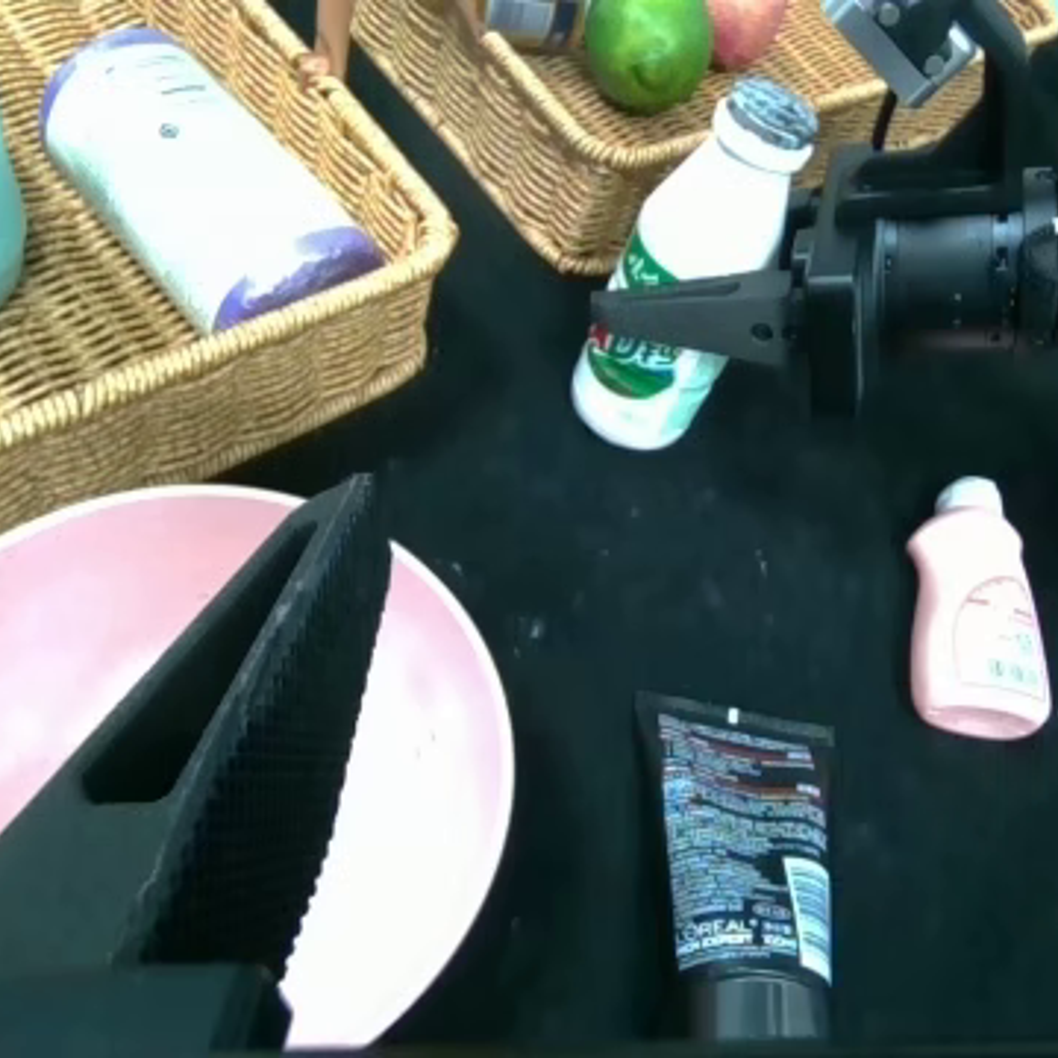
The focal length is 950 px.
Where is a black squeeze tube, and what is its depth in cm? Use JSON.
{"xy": [733, 762], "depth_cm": 32.3}
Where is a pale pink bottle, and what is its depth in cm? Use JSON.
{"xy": [983, 680], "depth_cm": 35.8}
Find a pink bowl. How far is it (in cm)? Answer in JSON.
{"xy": [10, 650], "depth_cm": 23.9}
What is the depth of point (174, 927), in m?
0.07
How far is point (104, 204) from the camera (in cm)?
31.8
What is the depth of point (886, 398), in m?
0.46
